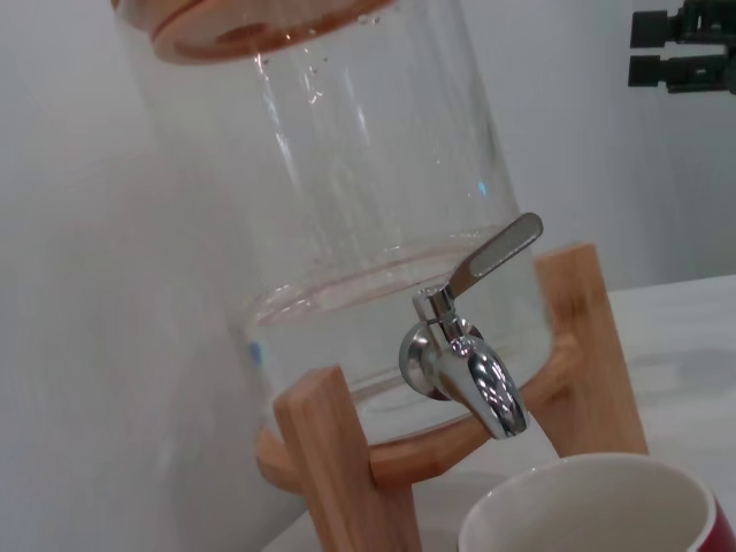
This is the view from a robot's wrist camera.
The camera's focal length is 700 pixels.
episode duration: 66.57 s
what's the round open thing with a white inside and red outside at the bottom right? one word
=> cup
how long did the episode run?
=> 66.57 s
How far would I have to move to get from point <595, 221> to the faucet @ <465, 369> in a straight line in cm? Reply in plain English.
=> Around 80.3 cm, point to point.
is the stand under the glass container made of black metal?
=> no, it's wooden
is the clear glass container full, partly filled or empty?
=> partly filled
